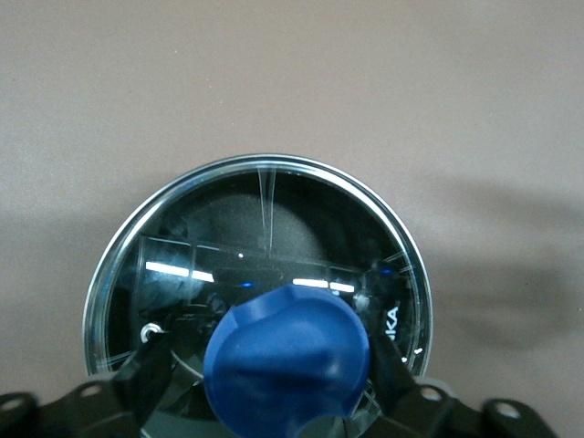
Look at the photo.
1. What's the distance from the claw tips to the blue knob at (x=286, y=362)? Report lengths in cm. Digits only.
3.8
